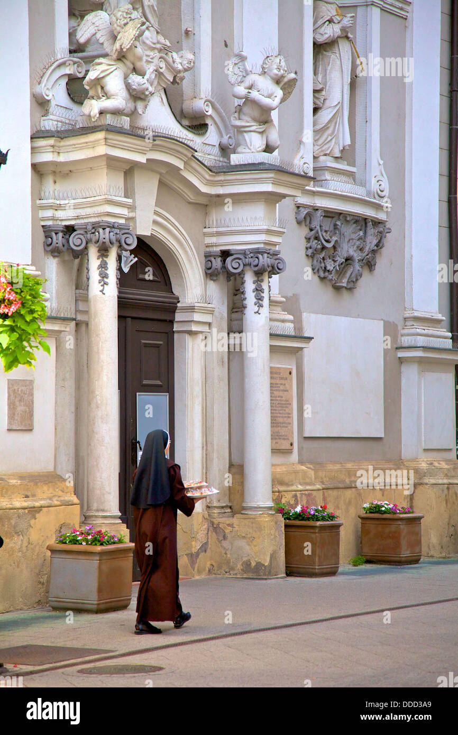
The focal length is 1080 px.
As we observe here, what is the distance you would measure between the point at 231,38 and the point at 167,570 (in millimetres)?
7611

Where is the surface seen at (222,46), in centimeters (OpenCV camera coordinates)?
(-8, -403, 1360)

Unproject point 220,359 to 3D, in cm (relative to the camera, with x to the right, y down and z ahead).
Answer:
(-10, -9, 1320)

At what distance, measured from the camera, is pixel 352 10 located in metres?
16.0

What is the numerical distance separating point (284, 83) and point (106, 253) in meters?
3.41

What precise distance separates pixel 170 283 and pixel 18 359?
4852 millimetres

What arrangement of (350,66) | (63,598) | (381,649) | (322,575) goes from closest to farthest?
(381,649) → (63,598) → (322,575) → (350,66)

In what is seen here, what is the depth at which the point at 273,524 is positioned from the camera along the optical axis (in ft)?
41.5

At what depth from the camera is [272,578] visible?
12523 millimetres

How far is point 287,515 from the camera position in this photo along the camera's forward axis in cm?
1300

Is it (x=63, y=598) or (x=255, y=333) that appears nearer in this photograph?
(x=63, y=598)

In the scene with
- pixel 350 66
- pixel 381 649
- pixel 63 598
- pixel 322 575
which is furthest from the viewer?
pixel 350 66

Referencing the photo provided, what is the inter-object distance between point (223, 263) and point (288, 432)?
96.1 inches

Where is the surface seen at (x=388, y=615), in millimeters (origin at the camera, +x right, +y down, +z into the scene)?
(1438, 2228, 9742)

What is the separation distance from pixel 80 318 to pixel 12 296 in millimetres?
3453

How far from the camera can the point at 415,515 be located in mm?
14289

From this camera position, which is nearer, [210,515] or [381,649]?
[381,649]

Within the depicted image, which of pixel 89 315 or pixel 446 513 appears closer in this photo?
pixel 89 315

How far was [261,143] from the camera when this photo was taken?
42.5ft

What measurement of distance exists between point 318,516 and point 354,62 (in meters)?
6.88

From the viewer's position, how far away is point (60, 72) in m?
11.3

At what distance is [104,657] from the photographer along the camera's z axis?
7727 mm

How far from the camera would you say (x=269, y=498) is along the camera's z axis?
42.1 feet
